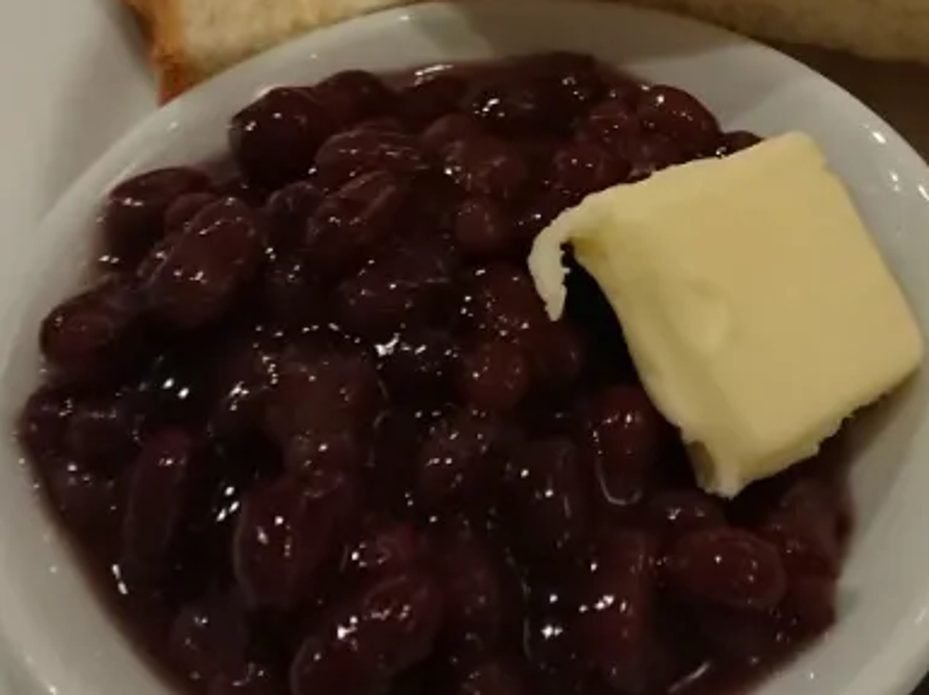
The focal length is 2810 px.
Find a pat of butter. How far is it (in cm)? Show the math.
Position in the image: (744, 302)
Endpoints: (592, 194), (862, 401)
Apparent size = sqrt((862 - 592)^2 + (401 - 194)^2) = 340 px
Physical size: about 2.8 cm
Distance from the camera = focal length * physical size / apparent size = 2810 * 2.8 / 340 = 23.1 cm
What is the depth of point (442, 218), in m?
0.23
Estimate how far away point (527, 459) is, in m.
0.22
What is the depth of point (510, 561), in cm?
21.8
